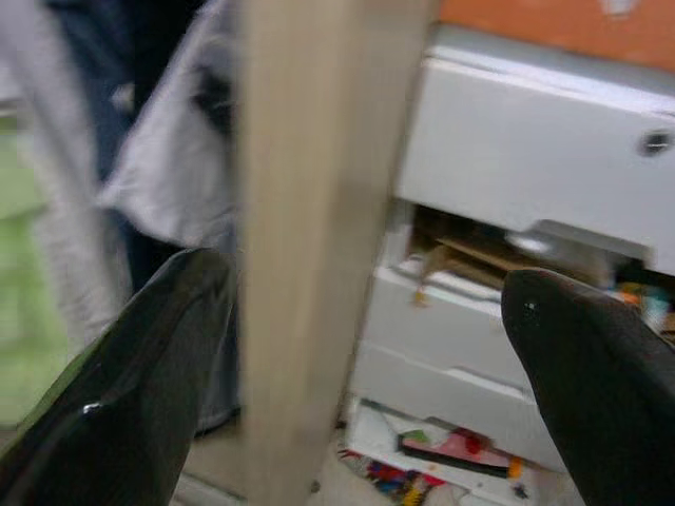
Question: Is point (522, 236) in excess of 20 centimeters from the lens?
Answer: Yep

Question: camera to point (452, 375) distance pls
(in centimeters)
Answer: 63.0 centimeters

Question: Find the distance between point (645, 378) and the camera. (in centimeters)
Answer: 5.9 centimeters

Question: how far apart point (654, 170) and point (645, 378)
(in centimeters)
Answer: 39.8 centimeters

Question: In this picture, how far from the camera is point (563, 77)? (in centimeters)
Answer: 37.0 centimeters

Question: Point (654, 170) or point (547, 427), farther from camera?
Answer: Point (654, 170)

Question: Not the pixel distance, the real one: how far is point (452, 375) from point (522, 236)? (in centimeters)
Answer: 26.6 centimeters

Question: At what distance from the camera does point (540, 287) appear? (in centimeters)
Answer: 8.5 centimeters

